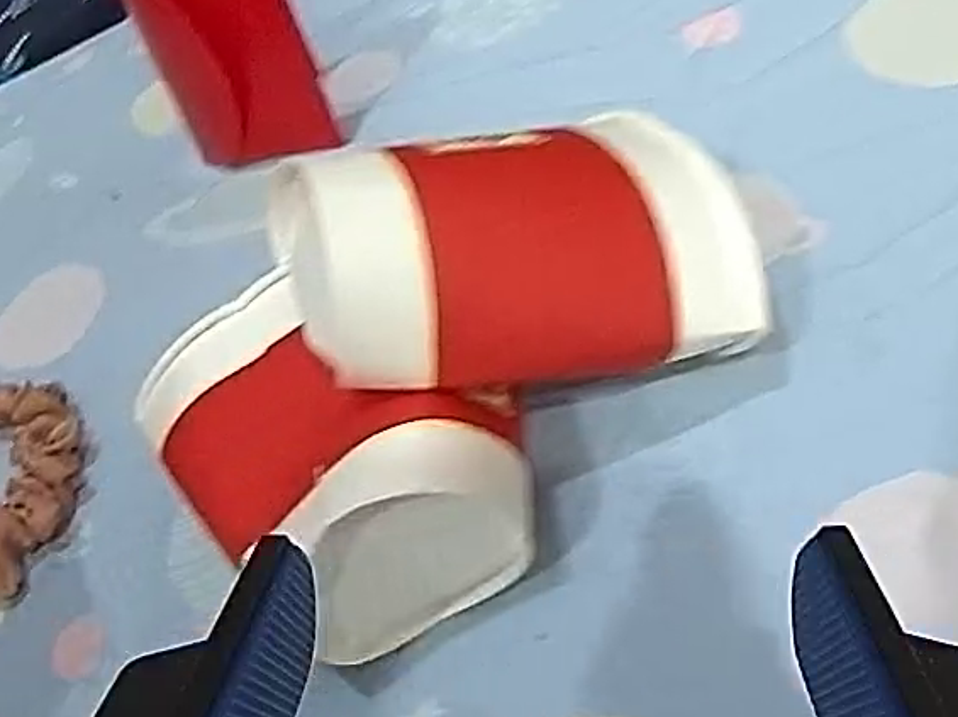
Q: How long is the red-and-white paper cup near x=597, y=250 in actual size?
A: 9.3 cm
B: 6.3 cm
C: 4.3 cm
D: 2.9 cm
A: A
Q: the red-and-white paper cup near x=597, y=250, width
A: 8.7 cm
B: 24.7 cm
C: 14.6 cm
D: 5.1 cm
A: D
